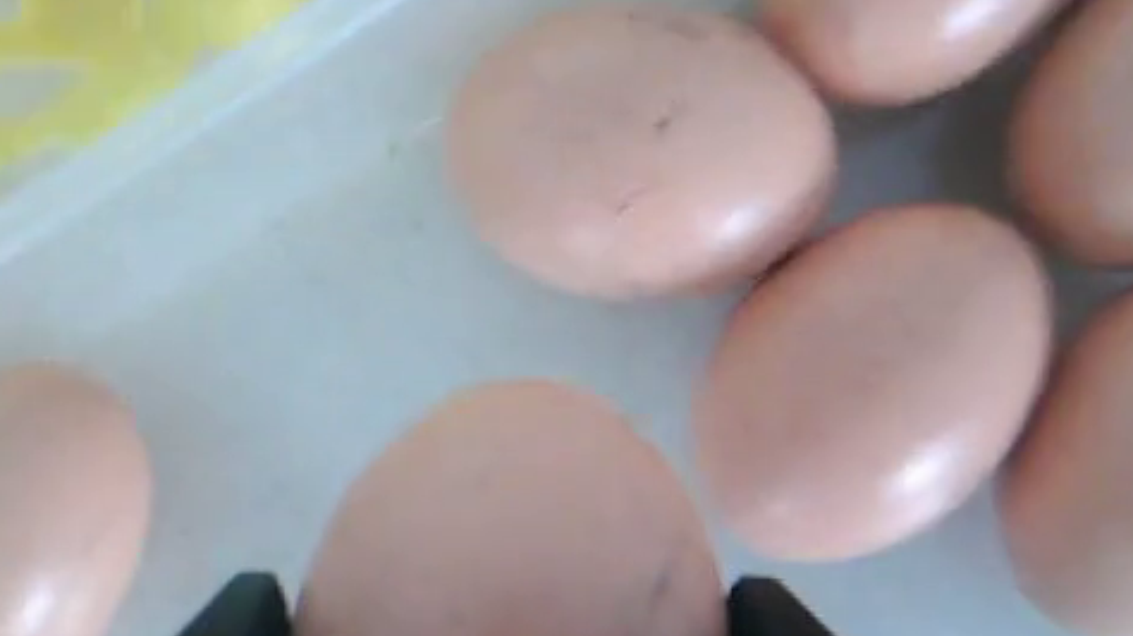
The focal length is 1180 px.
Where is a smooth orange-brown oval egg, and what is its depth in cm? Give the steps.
Position in the image: (871, 381)
Endpoints: (731, 524), (1018, 237)
Apparent size = √((1018 − 731)² + (524 − 237)²) = 406 px
Real size ≈ 5.8 cm
Depth = focal length × real size / apparent size = 1180 × 5.8 / 406 = 16.9 cm
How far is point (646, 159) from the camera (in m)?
0.165
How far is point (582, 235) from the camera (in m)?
0.168
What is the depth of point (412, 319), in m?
0.206
